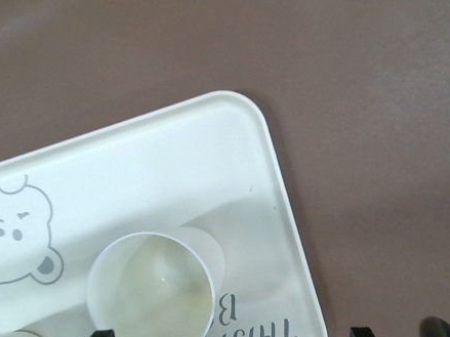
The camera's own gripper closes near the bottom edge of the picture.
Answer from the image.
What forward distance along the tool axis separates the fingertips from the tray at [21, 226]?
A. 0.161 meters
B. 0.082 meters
A
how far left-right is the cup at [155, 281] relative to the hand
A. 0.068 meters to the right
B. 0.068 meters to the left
B
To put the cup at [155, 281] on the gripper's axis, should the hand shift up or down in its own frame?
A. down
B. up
A
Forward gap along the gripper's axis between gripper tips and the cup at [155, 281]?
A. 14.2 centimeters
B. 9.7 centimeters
A
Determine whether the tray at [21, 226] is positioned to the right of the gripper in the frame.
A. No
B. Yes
A
